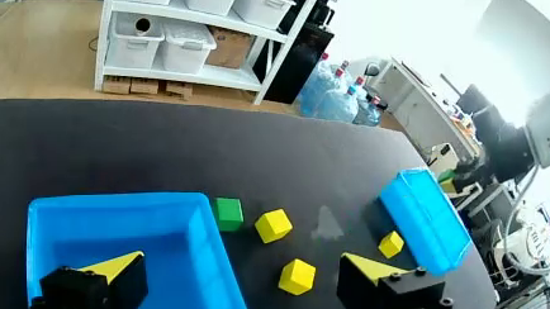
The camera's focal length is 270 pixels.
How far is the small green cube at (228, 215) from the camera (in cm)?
32.7
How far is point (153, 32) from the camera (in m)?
1.298
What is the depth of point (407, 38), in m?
2.516
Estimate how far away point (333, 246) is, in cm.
36.7
